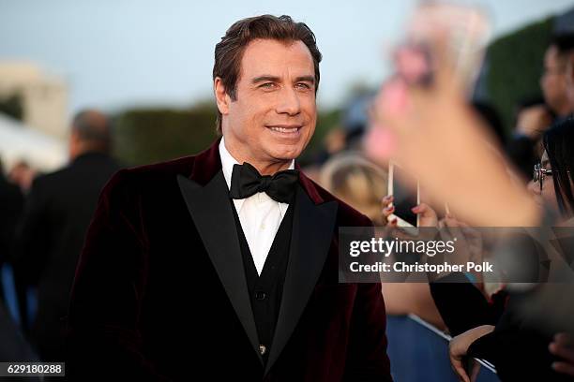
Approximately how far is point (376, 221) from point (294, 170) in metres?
2.30

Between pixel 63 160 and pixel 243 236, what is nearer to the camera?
pixel 243 236

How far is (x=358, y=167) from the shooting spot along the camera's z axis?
5.39m

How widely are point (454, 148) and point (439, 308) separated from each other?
0.57m

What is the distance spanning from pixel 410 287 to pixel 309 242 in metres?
0.73

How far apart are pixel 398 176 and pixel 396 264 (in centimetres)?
43

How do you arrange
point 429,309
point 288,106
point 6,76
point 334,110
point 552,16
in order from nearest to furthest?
point 288,106, point 429,309, point 552,16, point 334,110, point 6,76

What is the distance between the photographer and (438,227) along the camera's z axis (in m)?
2.94

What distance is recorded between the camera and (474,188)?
2979 mm

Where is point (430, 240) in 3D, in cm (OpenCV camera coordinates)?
(50, 17, 293)

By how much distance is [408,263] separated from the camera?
2979mm

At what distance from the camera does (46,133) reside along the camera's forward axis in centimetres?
5228

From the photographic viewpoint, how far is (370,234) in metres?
2.81

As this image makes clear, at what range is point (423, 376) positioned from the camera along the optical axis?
117 inches

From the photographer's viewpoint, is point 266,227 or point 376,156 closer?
point 266,227

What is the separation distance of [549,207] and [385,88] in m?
1.74

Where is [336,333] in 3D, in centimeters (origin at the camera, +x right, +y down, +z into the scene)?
(15, 44, 256)

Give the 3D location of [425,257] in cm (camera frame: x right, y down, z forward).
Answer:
(49, 23, 293)

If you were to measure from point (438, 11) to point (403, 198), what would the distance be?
902 mm

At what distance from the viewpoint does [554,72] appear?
491 cm

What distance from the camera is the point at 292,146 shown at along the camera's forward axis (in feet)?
8.45

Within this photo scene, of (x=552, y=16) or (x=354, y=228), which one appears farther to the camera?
(x=552, y=16)

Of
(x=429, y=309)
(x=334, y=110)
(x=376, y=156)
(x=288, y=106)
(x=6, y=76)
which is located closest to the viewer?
(x=288, y=106)
